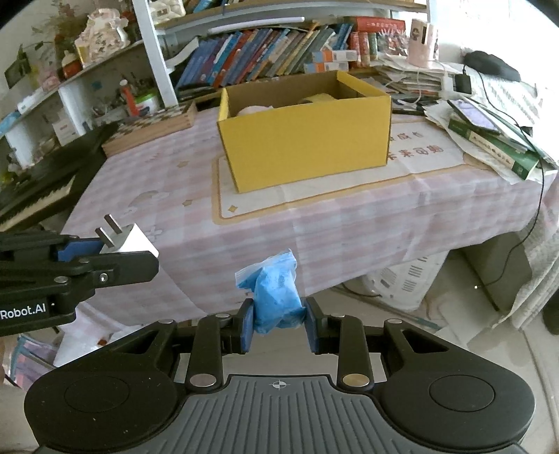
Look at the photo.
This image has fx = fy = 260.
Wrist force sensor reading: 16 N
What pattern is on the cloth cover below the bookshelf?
Checks with small flowers
Need to know the nearer one: the point at (364,163) or the point at (283,21).
point at (364,163)
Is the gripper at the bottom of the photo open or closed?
Mostly closed, holding something
How distant is the point at (364,163) from the point at (69,341), in cm? No need to be exact.
69
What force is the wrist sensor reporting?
16 N
How far into the scene is the blue plastic bag at (276,297), counting from the camera, in cm? No need to be exact.
13
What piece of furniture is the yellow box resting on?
The bed
Tell me the distance from the camera to the point at (259,319). [cm] No need to be exact.
13
